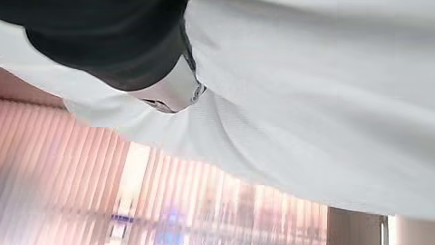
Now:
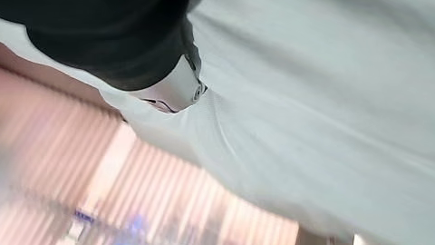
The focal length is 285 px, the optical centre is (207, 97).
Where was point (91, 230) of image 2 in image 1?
[132, 229]
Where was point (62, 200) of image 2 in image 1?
[97, 209]
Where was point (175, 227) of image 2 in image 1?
[210, 208]
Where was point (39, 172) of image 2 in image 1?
[69, 188]
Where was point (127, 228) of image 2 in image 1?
[165, 218]
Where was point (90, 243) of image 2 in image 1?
[134, 240]
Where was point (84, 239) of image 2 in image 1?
[128, 237]
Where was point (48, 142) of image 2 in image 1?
[69, 157]
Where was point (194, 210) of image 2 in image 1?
[225, 189]
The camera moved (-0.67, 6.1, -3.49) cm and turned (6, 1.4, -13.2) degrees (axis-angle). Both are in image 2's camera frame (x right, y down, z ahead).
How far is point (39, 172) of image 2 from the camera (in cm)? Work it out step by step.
Same point in image 1: (69, 188)
Lens distortion: small
Without the rotation = (69, 188) rotated by (-6, -1.4, 13.2) degrees = (34, 186)
Disparity in y = 186 - 172 = 14 px
Pixels from centre = 186 - 97 = 89 px
Depth = (focal length * move down - pixels from centre * move ahead) / disparity = (285 * 6.1 - 89 * (-3.49)) / 14 = (1738.5 - (-310.61)) / 14 = 2049.11 / 14 = 146.4 cm
